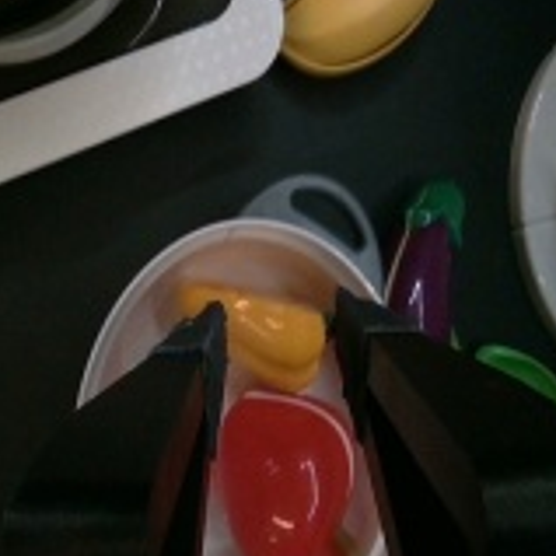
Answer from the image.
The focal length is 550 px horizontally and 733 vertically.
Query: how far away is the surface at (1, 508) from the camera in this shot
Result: 21.9 cm
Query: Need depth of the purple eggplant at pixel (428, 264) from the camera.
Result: 23.3 cm
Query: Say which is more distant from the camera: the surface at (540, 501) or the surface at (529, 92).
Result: The surface at (529, 92)
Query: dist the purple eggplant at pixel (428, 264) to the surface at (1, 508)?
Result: 19.1 cm
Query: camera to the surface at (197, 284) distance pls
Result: 20.4 cm
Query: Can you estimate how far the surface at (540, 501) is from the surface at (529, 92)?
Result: 24.3 cm
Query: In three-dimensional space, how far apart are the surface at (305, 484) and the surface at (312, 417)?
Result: 1.8 cm
